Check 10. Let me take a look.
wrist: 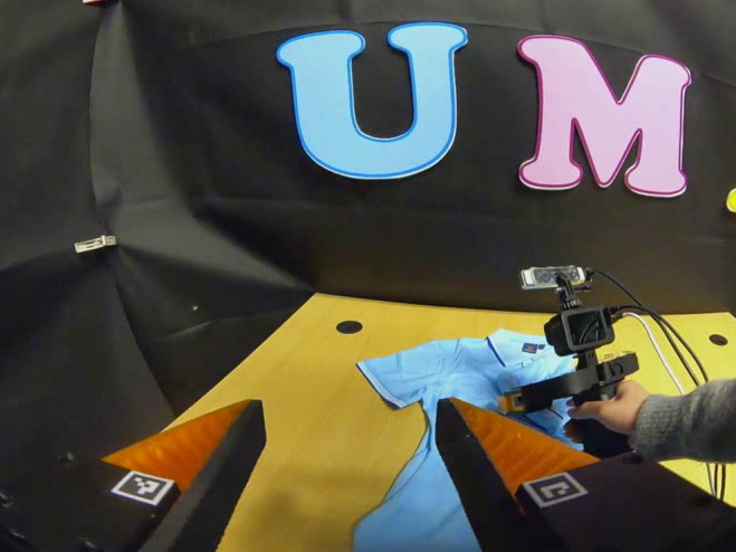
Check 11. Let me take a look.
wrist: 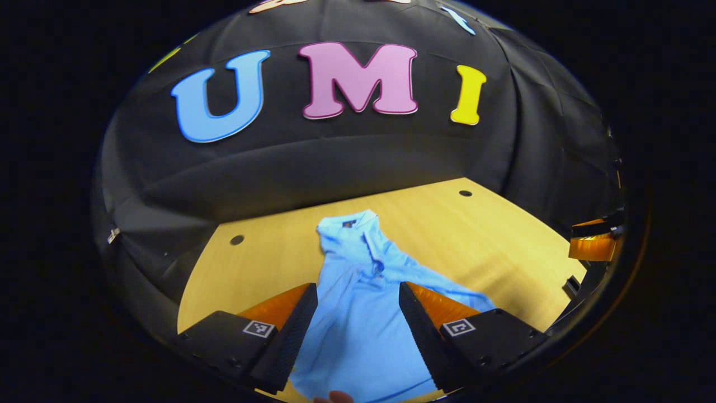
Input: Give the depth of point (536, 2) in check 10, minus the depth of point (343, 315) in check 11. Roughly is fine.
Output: 13 cm
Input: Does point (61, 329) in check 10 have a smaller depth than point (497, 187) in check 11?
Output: yes
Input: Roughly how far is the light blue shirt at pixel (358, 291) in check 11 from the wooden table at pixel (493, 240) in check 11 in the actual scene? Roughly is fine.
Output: 38 cm
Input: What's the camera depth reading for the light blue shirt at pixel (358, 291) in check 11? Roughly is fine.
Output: 29 cm
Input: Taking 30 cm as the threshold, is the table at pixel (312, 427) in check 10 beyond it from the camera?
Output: yes
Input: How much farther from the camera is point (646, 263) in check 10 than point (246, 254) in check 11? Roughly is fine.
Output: 16 cm
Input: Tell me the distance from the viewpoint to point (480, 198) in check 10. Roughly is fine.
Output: 60 cm
